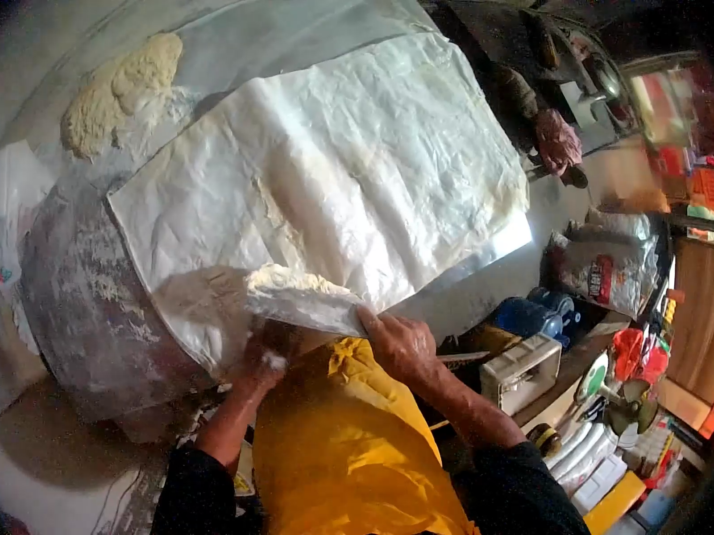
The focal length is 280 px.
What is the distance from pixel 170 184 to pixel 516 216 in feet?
2.290

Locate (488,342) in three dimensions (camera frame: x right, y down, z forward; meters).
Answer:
(0.646, 0.363, 1.195)

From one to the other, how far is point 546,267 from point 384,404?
1.486 metres

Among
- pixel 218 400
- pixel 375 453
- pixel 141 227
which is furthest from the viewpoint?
pixel 218 400

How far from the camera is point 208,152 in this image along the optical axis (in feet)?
1.306

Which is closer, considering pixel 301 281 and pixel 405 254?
pixel 301 281

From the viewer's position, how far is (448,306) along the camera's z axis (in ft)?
4.534

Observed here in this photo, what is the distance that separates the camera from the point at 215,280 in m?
0.443

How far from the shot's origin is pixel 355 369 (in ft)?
1.906

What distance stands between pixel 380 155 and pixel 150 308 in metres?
0.530

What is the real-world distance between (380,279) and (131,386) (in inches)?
24.94

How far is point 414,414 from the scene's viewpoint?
19.09 inches

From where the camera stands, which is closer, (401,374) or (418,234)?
(401,374)

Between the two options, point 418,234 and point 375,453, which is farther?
point 418,234

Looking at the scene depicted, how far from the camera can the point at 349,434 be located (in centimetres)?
36.1

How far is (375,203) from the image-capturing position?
1.535 feet

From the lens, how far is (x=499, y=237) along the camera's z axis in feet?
1.721

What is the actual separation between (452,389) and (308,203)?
14.20 inches

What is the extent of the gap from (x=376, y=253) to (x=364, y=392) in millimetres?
264

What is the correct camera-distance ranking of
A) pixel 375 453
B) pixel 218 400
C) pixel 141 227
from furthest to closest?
1. pixel 218 400
2. pixel 141 227
3. pixel 375 453

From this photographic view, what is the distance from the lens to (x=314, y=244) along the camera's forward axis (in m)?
0.453

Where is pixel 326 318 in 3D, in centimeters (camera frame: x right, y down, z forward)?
(-4.2, 7.1, 37.3)

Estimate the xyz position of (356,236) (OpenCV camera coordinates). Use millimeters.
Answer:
(0, -51, 458)
